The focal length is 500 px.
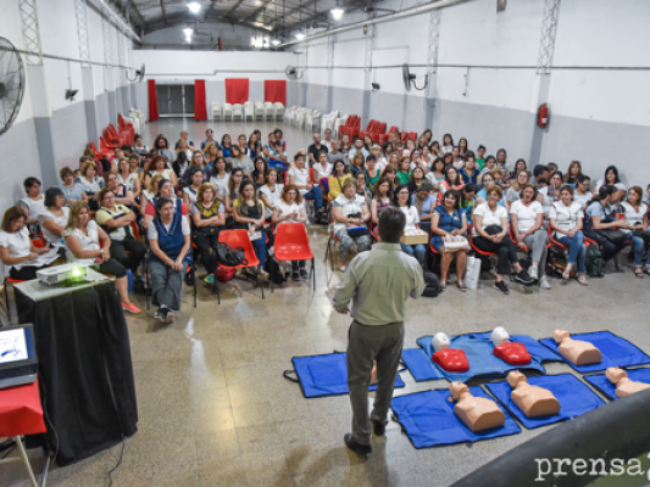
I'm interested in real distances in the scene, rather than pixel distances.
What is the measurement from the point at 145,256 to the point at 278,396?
9.54 feet

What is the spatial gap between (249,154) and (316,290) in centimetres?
608

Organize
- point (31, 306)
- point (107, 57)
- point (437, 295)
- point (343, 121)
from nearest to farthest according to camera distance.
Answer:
point (31, 306), point (437, 295), point (107, 57), point (343, 121)

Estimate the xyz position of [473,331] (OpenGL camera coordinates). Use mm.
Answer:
(1500, -891, -5077)

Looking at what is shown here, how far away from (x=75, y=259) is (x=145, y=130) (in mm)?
17969

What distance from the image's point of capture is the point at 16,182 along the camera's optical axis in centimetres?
639

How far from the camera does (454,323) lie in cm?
525

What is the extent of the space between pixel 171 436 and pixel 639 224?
6647 millimetres

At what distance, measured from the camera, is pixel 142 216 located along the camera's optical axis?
22.4 feet

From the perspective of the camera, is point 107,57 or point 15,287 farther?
point 107,57

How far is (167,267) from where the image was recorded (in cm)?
528

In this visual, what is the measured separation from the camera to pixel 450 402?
3.87 m

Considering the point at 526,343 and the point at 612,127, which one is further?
the point at 612,127

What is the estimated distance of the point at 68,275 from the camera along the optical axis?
3.11 metres

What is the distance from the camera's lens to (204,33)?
30061 mm

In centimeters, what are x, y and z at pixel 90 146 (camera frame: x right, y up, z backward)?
(-483, 200, -1044)

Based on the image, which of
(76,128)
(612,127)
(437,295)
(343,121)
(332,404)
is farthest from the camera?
(343,121)

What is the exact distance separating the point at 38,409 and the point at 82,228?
2.76m

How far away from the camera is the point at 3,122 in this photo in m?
3.50

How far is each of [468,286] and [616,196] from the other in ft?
8.81

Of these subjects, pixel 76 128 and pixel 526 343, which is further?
pixel 76 128

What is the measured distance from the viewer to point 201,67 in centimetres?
2599

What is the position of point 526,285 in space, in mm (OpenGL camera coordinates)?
(2529, -529, -6324)
